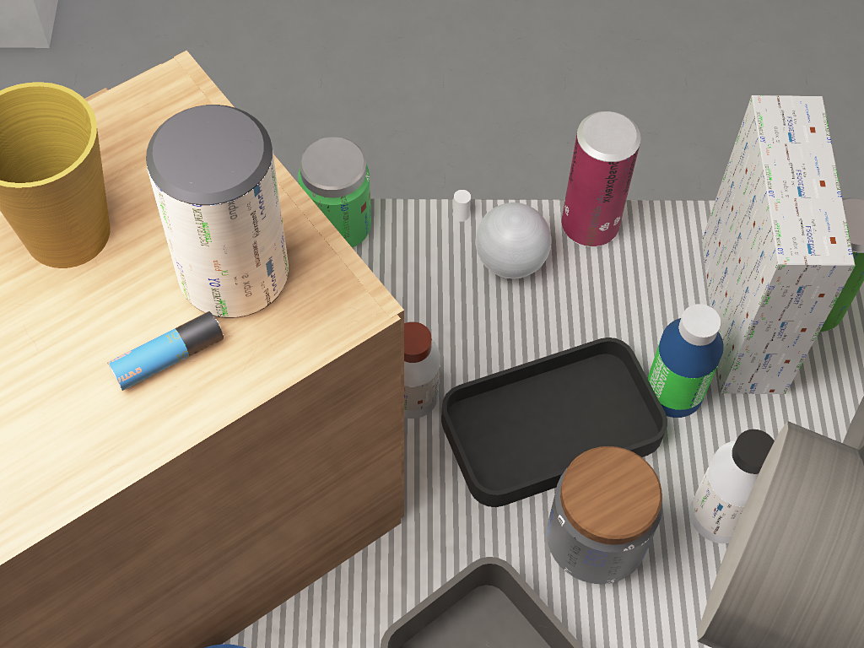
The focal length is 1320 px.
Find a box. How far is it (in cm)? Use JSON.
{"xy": [775, 244], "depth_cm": 95.6}
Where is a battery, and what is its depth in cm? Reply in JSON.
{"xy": [165, 350], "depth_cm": 74.7}
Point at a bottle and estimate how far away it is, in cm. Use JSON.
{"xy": [728, 485], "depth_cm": 97.5}
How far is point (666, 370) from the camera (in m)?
1.056
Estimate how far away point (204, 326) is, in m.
0.754
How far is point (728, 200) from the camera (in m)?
1.099
